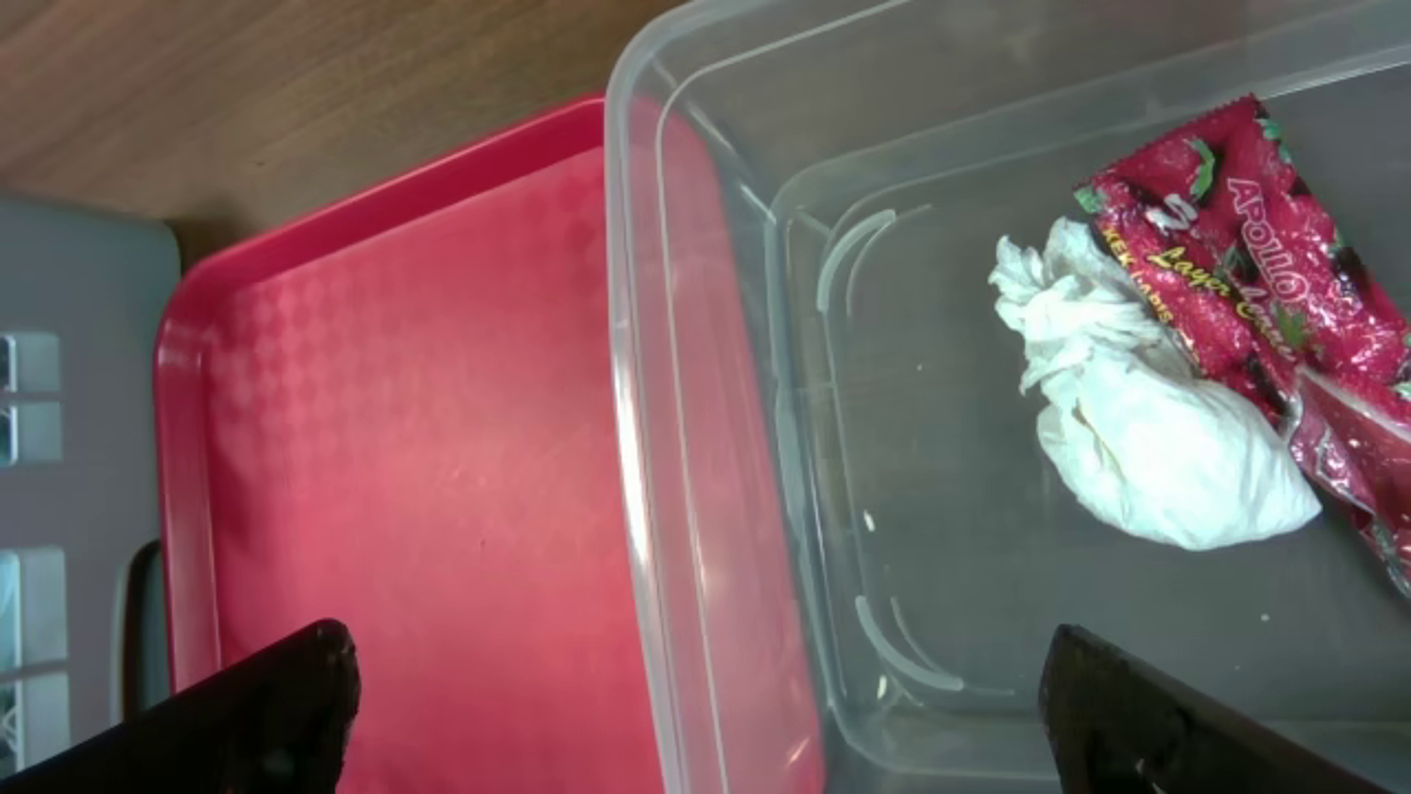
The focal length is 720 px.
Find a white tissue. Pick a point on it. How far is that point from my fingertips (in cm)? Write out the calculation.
Where the fingertips would meet: pixel (697, 657), depth ≈ 9.5 cm
White tissue: pixel (1169, 453), depth ≈ 15.8 cm
Forward = object depth - fingertip depth = 15.8 - 9.5 = 6.3 cm
Right of the fingertips ≈ 10.5 cm
Down from the fingertips ≈ -2.2 cm
Total distance = √(forward² + right² + down²) = √(6.3² + 10.5² + (-2.2)²) = 12.4 cm
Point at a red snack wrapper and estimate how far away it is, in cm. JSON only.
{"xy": [1218, 230], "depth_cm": 17.4}
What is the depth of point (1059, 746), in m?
0.091
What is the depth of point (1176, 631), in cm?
19.0
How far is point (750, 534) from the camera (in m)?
0.175
